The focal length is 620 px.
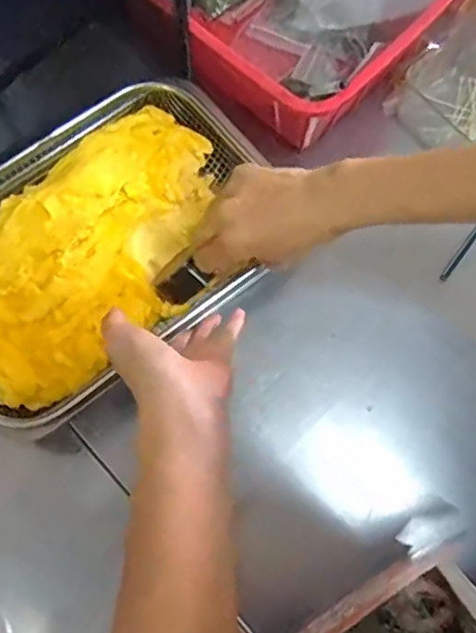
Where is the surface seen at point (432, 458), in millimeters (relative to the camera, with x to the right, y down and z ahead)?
(163, 118, 534)

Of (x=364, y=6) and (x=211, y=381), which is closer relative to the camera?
(x=211, y=381)

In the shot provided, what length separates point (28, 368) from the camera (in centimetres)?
48.8

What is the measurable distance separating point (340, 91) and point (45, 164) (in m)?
0.264

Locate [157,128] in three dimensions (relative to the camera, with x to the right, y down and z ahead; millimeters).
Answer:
(-72, -168, 539)

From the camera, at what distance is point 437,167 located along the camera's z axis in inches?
15.18

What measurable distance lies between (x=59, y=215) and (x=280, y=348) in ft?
0.718

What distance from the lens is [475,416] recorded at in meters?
0.543

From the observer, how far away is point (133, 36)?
0.595 metres

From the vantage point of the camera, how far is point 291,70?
1.942 ft

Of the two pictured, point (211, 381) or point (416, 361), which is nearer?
point (211, 381)

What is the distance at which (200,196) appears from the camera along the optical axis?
56.6 centimetres

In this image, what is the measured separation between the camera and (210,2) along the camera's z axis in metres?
0.637

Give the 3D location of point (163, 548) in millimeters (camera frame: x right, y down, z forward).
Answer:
(-35, 110, 301)

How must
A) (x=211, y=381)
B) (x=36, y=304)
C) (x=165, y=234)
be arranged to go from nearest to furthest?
1. (x=211, y=381)
2. (x=36, y=304)
3. (x=165, y=234)

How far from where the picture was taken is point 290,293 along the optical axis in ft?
1.801

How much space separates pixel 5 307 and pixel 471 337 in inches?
15.87

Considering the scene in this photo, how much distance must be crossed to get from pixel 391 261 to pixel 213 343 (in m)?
0.223

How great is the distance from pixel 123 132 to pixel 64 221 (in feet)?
0.319

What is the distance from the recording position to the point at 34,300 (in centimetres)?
49.6

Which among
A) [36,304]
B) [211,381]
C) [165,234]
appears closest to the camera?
[211,381]

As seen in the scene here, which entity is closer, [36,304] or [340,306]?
[36,304]

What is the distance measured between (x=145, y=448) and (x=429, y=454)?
0.959ft
